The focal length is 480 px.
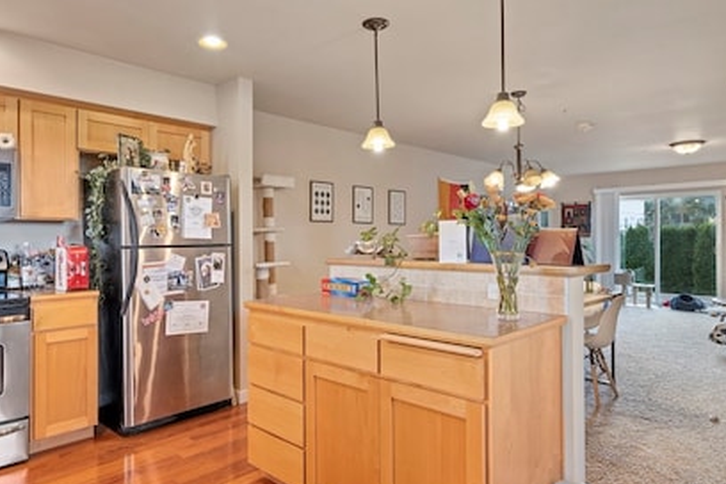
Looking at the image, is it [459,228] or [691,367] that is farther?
[691,367]

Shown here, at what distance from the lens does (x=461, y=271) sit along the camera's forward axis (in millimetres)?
2389

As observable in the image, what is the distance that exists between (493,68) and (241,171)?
79.0 inches

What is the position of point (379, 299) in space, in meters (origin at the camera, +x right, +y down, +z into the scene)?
(0.08, 0.30, 2.52)

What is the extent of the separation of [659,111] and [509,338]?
4.14 m

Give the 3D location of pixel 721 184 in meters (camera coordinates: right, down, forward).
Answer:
(5.69, -0.93, 7.90)

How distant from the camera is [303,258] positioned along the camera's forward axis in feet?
15.9

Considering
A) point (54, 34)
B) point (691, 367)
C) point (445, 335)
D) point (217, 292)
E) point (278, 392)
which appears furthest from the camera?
point (691, 367)

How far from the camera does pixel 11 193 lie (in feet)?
9.19

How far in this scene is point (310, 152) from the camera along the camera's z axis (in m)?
4.97

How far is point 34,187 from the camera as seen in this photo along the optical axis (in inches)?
115

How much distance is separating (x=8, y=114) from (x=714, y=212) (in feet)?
31.3

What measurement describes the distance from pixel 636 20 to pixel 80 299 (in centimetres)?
362

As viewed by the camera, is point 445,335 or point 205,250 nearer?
point 445,335

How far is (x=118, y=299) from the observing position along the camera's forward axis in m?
3.04

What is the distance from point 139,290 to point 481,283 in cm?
211

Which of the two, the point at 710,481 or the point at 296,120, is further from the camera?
the point at 296,120

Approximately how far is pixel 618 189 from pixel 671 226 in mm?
1070

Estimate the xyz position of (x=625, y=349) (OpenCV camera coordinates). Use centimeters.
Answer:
(283, 116, 535)

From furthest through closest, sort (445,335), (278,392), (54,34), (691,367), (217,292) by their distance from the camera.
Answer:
(691,367) > (217,292) > (54,34) > (278,392) > (445,335)

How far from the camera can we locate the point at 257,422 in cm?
242

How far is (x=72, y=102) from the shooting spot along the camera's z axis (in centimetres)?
307

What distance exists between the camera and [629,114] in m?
4.80
